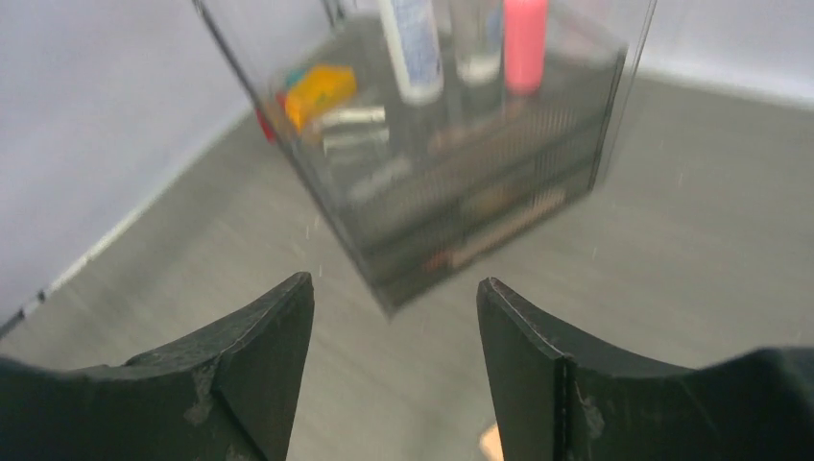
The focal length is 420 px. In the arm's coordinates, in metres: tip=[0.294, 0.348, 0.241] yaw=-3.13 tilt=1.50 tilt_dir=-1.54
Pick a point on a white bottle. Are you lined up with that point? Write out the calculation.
White bottle: pixel (408, 18)
Going straight down, the gripper lands at: (459, 422)
Offset right in the image ≈ 0.001 m
Offset up in the image ≈ 0.255 m
Image right, in the arm's axes = (cos(yaw), sin(yaw)) = (cos(-3.13), sin(-3.13)) = (-1.000, -0.012)
Image up, in the arm's axes = (-sin(yaw), cos(yaw)) = (0.012, -1.000)
Move = offset right · image right + offset up · image up = 0.001 · (-1.000, -0.012) + 0.255 · (0.012, -1.000) = (0.002, -0.255) m
Goal = tip + move = (0.294, 0.348) + (0.002, -0.255) = (0.296, 0.093) m
Length of the move = √(0.002² + (-0.255)²) = 0.255 m
Lined up (within 0.02 m)? 0.255 ≥ 0.02, so no
